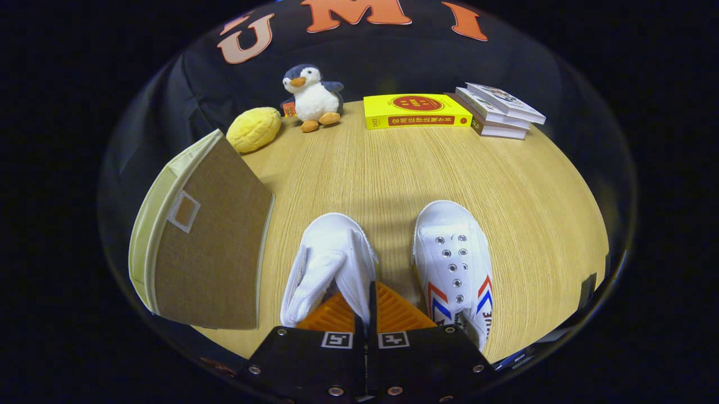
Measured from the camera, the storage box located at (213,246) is 6 inches away.
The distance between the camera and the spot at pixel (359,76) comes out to 19 inches.
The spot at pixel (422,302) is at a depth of 7 inches.
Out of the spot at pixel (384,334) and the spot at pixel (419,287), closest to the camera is the spot at pixel (384,334).
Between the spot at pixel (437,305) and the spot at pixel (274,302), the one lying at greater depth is the spot at pixel (274,302).
